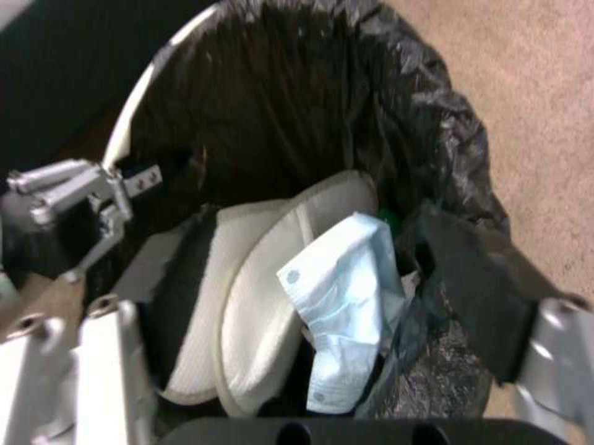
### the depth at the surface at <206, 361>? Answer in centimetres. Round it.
The depth is 23 cm.

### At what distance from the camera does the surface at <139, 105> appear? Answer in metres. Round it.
Its depth is about 0.21 m.

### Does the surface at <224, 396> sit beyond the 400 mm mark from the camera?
no

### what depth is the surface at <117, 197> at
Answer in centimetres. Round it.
Approximately 20 cm.

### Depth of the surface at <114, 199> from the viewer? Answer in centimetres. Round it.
Somewhere near 20 cm.

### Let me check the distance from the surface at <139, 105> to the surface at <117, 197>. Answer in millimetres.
I'd say 51 mm.

